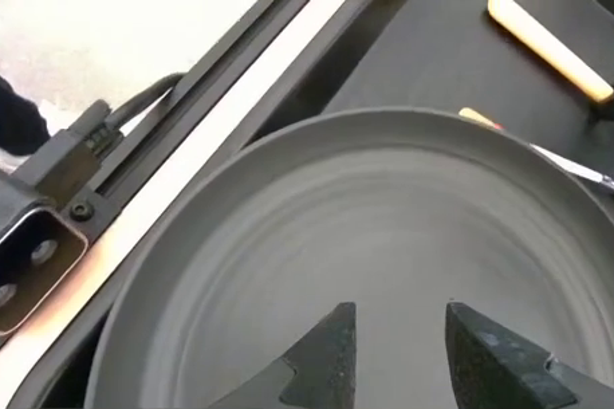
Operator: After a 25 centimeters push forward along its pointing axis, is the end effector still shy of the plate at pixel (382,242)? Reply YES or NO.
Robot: NO.
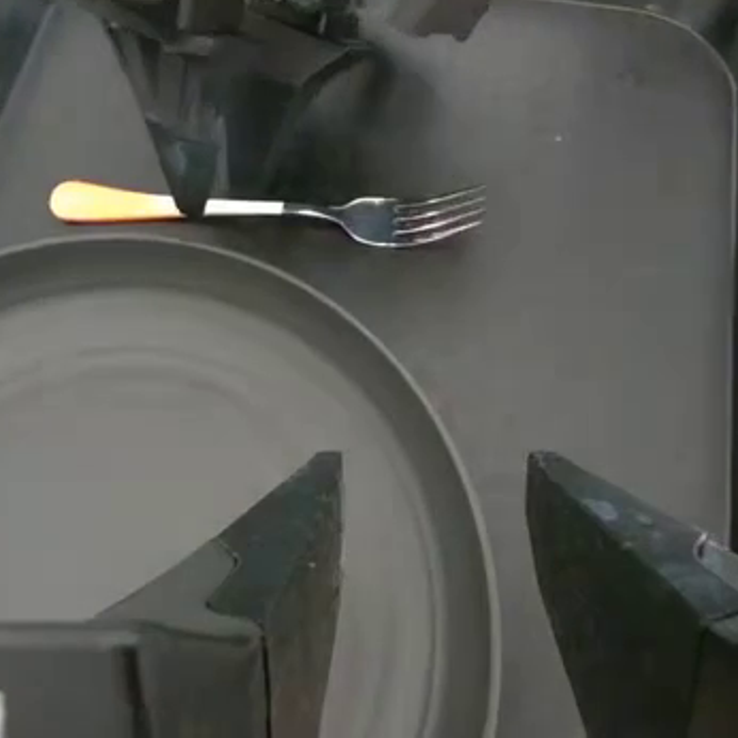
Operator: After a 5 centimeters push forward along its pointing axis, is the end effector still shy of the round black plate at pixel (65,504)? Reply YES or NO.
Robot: YES.
